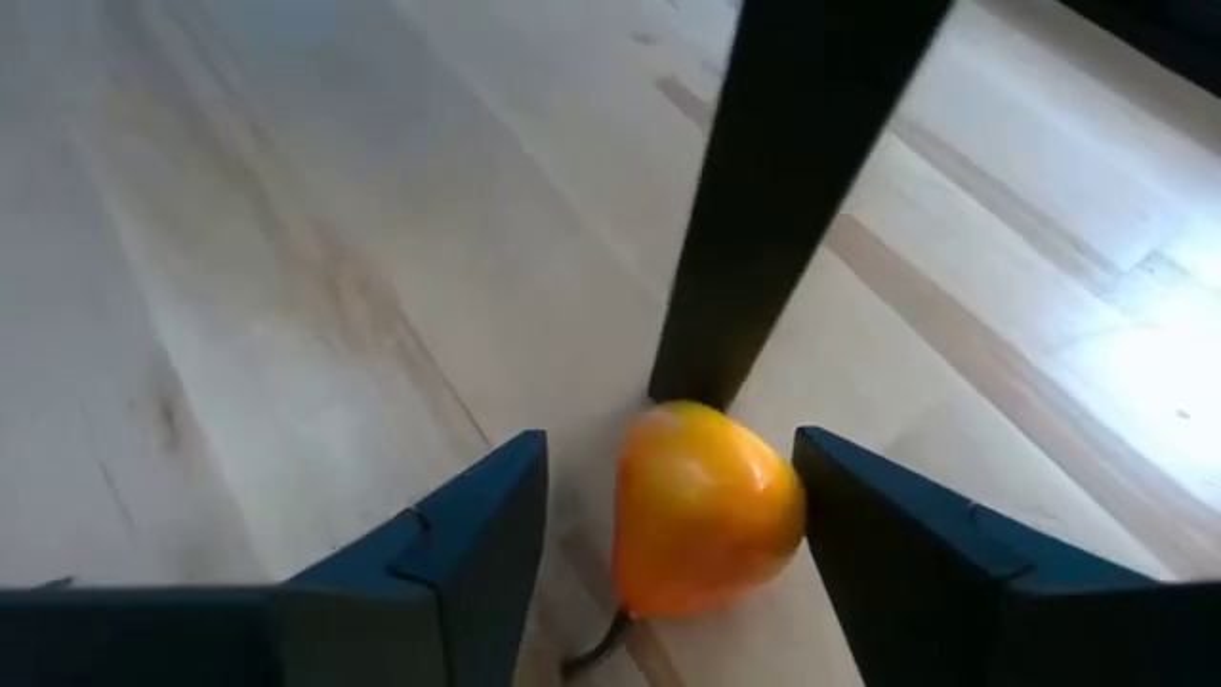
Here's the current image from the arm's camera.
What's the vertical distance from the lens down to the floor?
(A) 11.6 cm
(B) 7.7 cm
A
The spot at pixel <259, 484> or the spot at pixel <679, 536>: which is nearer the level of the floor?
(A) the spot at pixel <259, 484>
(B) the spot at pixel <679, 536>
A
